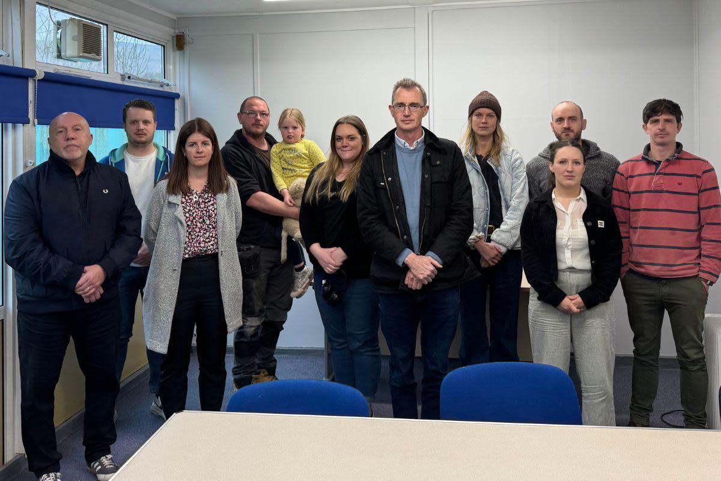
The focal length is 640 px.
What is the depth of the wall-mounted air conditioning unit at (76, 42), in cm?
379.9
